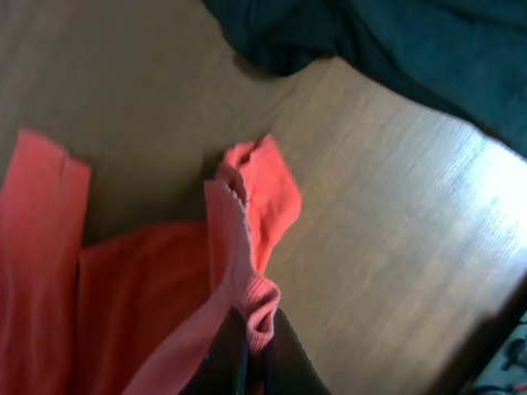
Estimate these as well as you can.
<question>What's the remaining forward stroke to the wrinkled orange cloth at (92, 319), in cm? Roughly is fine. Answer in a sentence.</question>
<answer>Along the gripper's pointing direction, the wrinkled orange cloth at (92, 319) lies ahead of the fingertips by 24 cm.</answer>
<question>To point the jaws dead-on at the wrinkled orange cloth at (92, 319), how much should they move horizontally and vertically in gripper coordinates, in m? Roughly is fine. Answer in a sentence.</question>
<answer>The in-plane displacement from the gripper axis to the wrinkled orange cloth at (92, 319) amounts to 0.19 m to the left and 0.23 m down.</answer>
